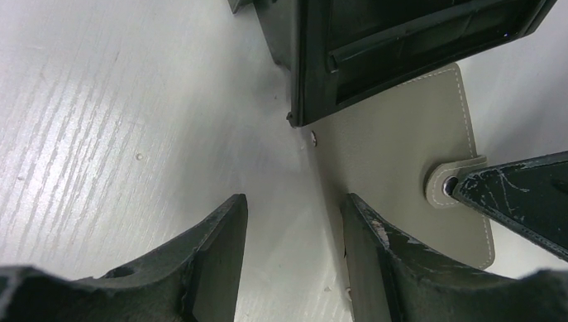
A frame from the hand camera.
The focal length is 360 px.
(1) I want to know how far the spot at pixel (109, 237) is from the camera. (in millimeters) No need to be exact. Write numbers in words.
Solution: one hundred thirty-nine millimetres
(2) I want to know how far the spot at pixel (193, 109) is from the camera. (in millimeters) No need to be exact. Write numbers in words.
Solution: one hundred forty-four millimetres
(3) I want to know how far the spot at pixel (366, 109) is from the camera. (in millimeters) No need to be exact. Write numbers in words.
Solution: one hundred fifty-five millimetres
